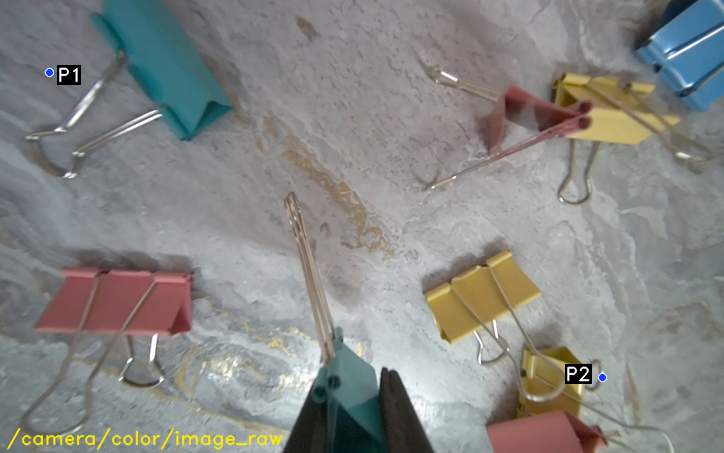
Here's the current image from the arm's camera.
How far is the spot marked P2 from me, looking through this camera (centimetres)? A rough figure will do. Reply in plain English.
Close to 17 cm.
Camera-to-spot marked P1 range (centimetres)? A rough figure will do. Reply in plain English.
I'd estimate 11 cm.
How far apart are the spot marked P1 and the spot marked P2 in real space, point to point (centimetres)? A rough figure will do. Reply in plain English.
approx 33 cm
